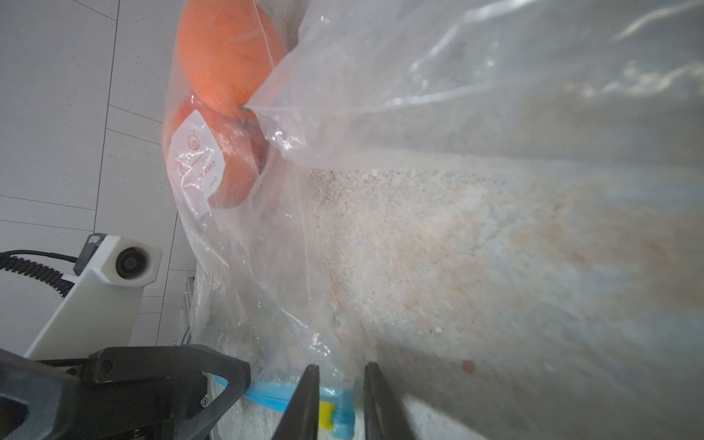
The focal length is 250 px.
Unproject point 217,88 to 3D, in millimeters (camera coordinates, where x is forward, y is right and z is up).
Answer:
(163, -84, 86)

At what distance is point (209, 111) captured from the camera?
174 millimetres

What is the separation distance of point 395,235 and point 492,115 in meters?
0.049

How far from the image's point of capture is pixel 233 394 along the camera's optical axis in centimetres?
17.3

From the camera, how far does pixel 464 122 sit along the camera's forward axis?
8.0cm

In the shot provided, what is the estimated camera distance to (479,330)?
0.234ft

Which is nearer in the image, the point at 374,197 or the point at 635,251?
the point at 635,251

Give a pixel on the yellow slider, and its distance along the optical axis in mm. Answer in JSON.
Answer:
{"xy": [326, 414], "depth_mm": 104}

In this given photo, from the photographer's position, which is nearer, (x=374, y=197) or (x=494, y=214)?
(x=494, y=214)

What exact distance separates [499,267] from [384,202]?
50mm

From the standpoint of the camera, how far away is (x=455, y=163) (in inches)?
3.21

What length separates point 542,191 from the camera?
6.3cm

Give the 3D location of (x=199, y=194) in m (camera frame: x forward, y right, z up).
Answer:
(0.196, -0.116, 0.025)

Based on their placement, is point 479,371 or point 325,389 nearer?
point 479,371

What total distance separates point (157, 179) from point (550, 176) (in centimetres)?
59.6

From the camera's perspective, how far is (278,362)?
16.7cm

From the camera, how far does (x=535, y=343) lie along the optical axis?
0.061 metres

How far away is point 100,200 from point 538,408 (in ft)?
2.064
